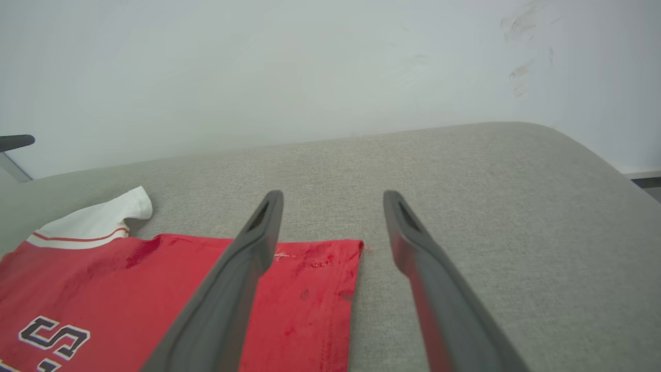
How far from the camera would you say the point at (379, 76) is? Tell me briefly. 52.2 cm from the camera.
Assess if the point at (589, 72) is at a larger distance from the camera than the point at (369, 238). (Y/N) Y
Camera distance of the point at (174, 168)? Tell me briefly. Somewhere near 42.0 cm.
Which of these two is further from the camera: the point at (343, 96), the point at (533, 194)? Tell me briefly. The point at (343, 96) is further.
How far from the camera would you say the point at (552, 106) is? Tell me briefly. About 53.5 cm.
